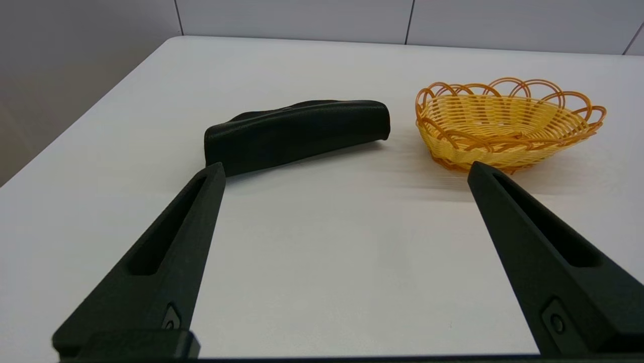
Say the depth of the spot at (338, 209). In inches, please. 10.7 inches
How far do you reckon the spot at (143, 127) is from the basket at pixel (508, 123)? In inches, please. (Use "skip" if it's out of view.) 15.7 inches
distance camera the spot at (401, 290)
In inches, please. 8.6 inches
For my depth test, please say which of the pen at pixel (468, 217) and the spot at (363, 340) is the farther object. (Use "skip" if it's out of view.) skip
